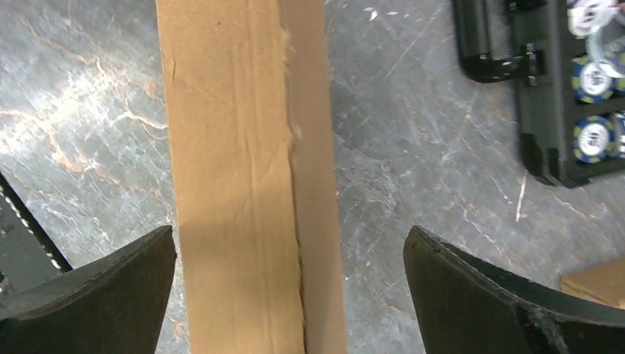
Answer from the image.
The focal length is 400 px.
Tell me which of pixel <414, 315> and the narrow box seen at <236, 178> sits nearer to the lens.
The narrow box seen at <236, 178>.

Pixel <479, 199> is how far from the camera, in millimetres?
389 mm.

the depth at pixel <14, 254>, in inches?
12.1 in.

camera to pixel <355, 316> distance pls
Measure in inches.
14.8 in.

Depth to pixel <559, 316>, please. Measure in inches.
2.7 in.

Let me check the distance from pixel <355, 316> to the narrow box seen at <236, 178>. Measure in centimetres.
26.4 cm.

